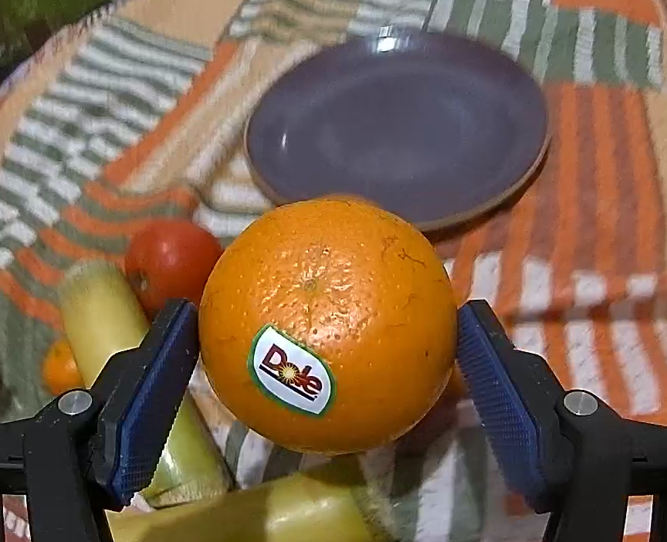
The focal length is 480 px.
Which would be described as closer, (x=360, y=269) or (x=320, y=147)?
(x=360, y=269)

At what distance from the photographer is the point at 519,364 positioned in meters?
0.091

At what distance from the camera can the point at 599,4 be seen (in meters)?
0.337

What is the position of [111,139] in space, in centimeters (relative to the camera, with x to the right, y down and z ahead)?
(-17.2, -9.7, 33.1)

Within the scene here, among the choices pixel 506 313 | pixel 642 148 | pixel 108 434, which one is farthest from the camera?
pixel 642 148

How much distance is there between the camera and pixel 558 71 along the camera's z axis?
32.4 cm

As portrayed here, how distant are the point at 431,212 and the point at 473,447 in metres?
0.117

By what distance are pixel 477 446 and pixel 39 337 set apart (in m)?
0.222

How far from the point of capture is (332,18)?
39.4 centimetres

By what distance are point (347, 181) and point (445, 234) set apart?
0.065m

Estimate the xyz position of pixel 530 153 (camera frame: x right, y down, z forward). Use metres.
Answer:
(0.107, -0.061, 0.237)

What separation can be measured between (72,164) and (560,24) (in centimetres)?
41.1

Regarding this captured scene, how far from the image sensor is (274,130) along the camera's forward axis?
296mm

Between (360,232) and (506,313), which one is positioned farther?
(506,313)

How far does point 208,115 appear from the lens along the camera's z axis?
336 millimetres

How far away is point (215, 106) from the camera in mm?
342

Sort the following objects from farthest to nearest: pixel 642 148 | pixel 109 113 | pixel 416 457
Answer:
pixel 109 113, pixel 642 148, pixel 416 457

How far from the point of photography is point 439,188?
0.246 metres

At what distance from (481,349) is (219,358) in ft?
0.190

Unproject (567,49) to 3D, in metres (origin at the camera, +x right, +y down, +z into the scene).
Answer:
(0.196, -0.175, 0.328)

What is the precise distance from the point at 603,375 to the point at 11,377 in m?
0.280

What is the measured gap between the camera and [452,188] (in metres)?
0.243

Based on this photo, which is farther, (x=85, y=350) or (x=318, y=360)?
(x=85, y=350)
